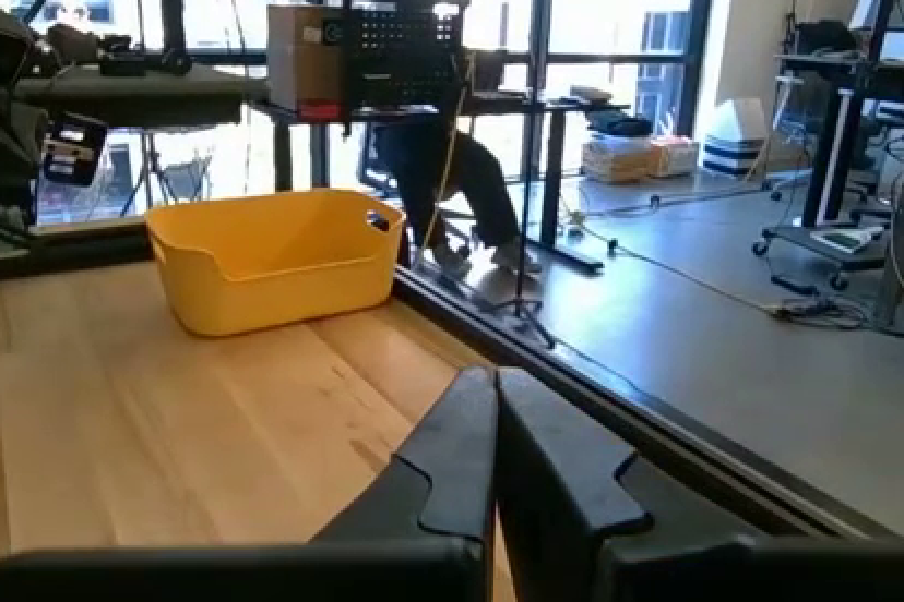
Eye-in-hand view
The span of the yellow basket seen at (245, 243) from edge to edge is 187 mm.
